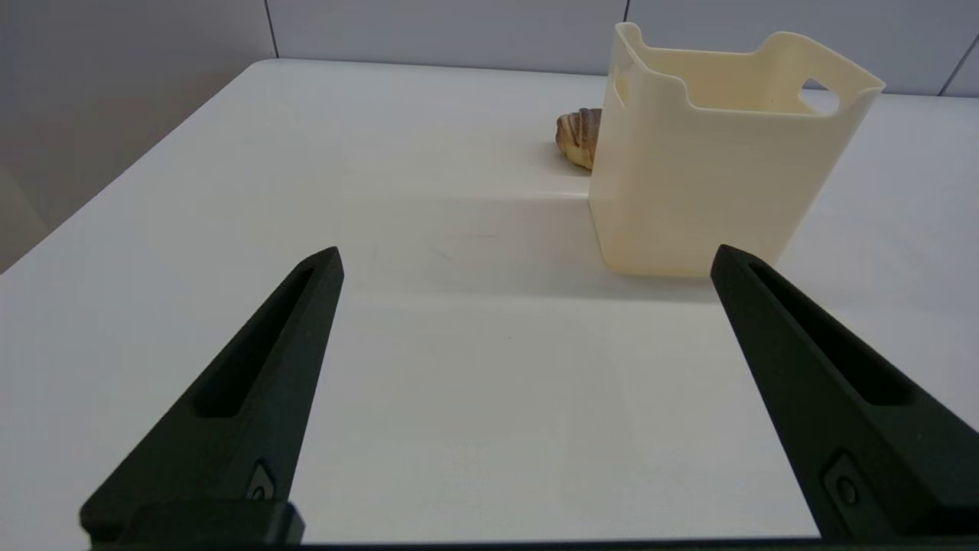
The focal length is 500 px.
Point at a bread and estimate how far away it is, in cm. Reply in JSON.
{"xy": [579, 136], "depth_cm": 39.2}
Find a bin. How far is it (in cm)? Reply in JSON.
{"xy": [711, 184], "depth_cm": 26.5}
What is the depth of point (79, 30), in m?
0.527
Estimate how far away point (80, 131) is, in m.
0.595
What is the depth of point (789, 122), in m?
0.241
